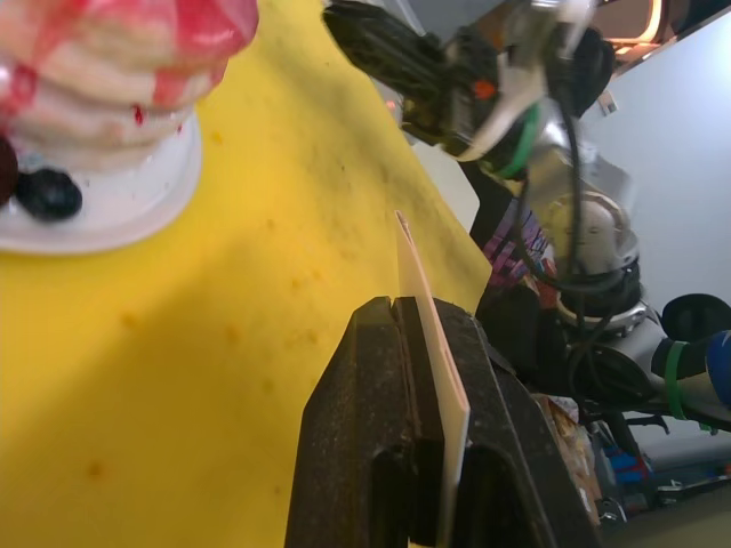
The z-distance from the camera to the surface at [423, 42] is 9.5 inches.
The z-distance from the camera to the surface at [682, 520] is 9.2 inches.
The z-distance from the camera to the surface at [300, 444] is 2.4 inches.
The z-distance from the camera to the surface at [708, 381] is 11.4 inches.
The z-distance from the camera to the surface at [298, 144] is 8.7 inches.
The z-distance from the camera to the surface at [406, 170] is 11.6 inches.
